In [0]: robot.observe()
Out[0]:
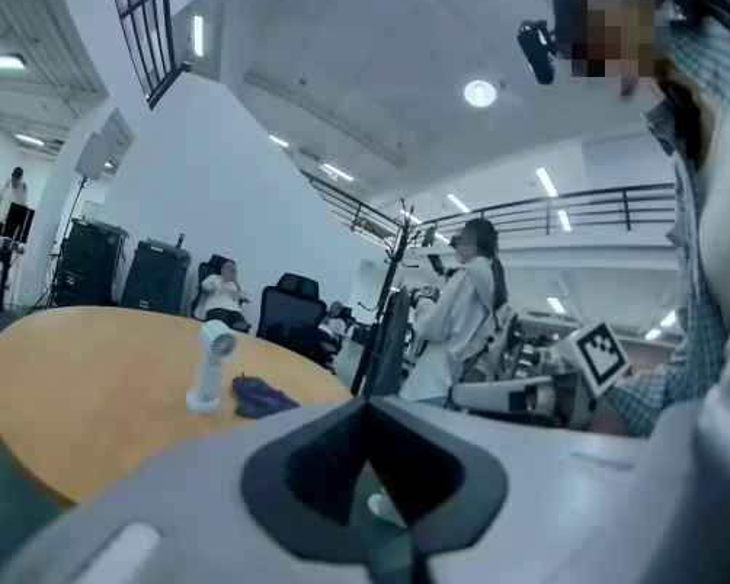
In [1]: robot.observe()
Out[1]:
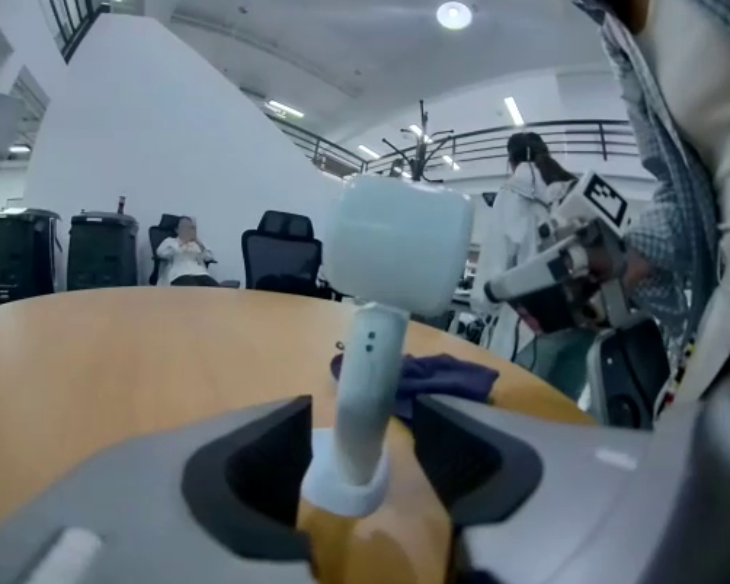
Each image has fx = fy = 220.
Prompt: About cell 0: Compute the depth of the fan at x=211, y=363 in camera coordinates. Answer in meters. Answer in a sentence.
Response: The distance from the camera to the fan at x=211, y=363 is 0.33 m.

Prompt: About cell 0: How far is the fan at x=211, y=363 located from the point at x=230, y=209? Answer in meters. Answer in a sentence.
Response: Going straight from the fan at x=211, y=363 to the point at x=230, y=209 covers 2.91 m.

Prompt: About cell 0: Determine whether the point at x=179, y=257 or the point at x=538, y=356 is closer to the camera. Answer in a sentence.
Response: In the comparison between the point at x=179, y=257 and the point at x=538, y=356, the closer to the camera is the point at x=538, y=356.

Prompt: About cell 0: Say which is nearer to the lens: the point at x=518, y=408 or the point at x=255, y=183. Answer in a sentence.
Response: In the depth comparison of the point at x=518, y=408 and the point at x=255, y=183, the closer one is the point at x=518, y=408.

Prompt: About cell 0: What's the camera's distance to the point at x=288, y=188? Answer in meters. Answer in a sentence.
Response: Relative to the camera, the point at x=288, y=188 sits at a depth of 2.93 m.

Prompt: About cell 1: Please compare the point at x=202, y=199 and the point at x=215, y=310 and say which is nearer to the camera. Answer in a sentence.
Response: Looking at the point at x=202, y=199 and the point at x=215, y=310, what sits nearer the lens is the point at x=215, y=310.

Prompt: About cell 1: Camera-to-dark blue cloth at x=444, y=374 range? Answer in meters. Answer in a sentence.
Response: The depth of the dark blue cloth at x=444, y=374 is 0.22 m.

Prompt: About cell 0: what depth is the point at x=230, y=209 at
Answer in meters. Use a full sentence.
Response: The camera's distance to the point at x=230, y=209 comes out to 2.51 m.

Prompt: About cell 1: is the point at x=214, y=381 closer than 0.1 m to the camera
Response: No.

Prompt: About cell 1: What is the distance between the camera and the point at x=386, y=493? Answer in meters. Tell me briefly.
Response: The scene depth at the point at x=386, y=493 is 0.11 m.

